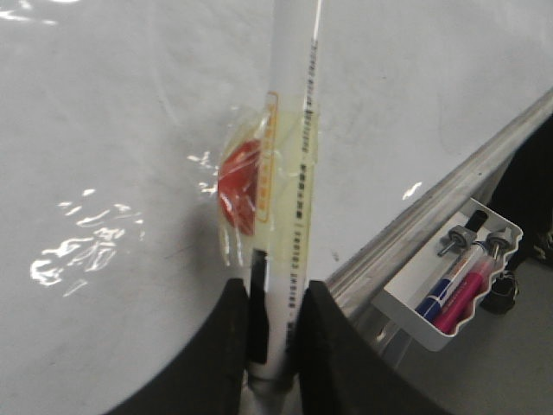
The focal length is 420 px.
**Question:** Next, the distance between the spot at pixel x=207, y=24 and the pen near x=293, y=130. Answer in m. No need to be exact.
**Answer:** Around 0.08 metres, point to point.

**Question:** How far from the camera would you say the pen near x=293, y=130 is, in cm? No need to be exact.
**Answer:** Close to 11 centimetres.

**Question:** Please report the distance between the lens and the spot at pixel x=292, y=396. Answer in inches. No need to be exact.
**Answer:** Close to 4 inches.

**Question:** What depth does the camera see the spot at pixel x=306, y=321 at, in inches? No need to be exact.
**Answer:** 4 inches from the camera.

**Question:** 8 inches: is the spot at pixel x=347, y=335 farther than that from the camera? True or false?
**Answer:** False.

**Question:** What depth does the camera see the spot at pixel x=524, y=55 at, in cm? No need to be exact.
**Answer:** I'd say 38 centimetres.

